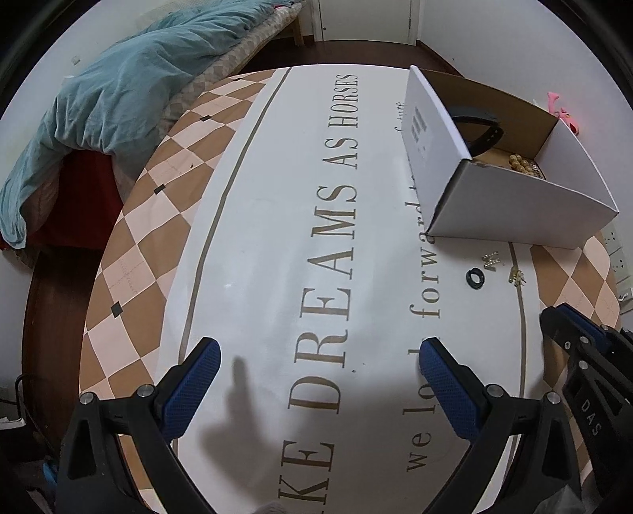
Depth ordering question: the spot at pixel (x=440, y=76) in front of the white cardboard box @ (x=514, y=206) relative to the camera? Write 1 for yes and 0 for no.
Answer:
0
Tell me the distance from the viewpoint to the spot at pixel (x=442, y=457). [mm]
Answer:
approximately 96 mm
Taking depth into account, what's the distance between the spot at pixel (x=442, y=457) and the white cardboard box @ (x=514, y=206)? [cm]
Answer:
approximately 15.4 cm
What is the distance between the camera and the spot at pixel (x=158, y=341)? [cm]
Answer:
approximately 13.6 cm
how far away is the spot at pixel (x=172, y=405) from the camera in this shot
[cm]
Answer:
approximately 6.1 cm
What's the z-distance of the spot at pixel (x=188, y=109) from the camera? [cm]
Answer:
approximately 25.8 cm
